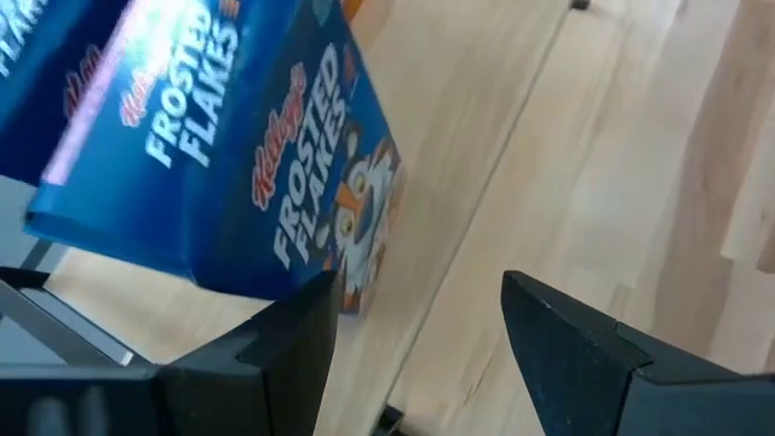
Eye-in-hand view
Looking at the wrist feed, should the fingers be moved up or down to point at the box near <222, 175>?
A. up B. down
A

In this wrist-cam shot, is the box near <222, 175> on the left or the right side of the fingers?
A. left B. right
A

